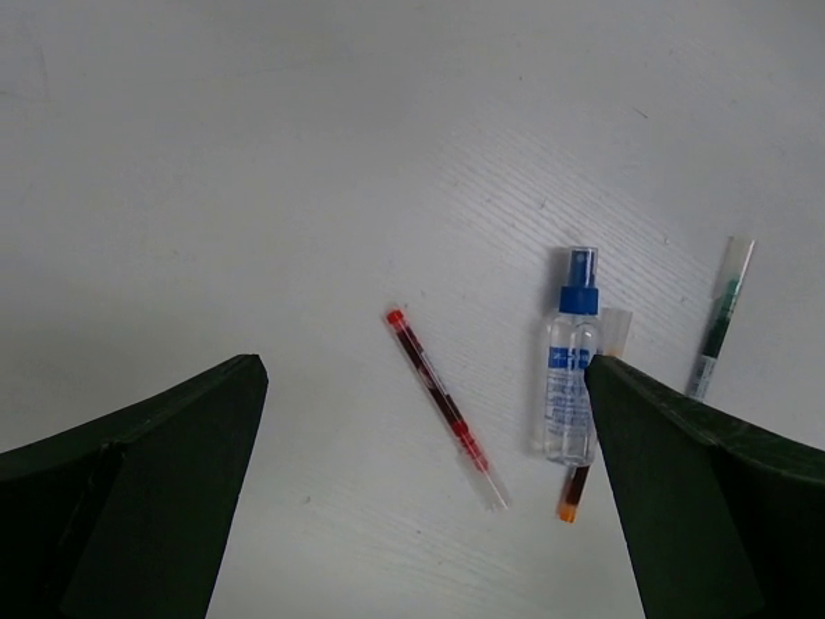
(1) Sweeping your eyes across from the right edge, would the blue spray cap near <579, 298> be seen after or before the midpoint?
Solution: Before.
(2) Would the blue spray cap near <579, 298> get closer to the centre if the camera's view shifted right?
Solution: Yes.
